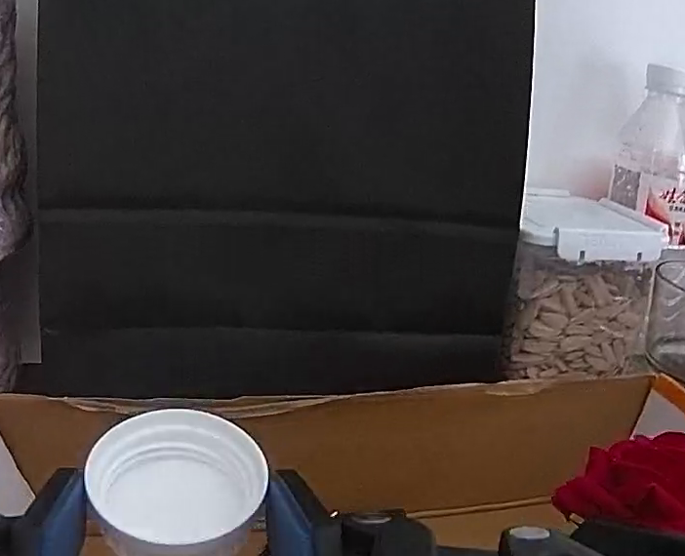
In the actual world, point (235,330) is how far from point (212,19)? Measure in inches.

approx 6.4 inches

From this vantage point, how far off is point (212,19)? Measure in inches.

Estimated at 13.4 inches.

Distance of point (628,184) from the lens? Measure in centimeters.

48.9 centimeters, roughly.

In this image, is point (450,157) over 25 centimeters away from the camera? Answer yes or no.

Yes

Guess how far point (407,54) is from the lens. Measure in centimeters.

35.8 centimeters, roughly.

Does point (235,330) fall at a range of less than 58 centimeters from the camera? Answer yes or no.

Yes

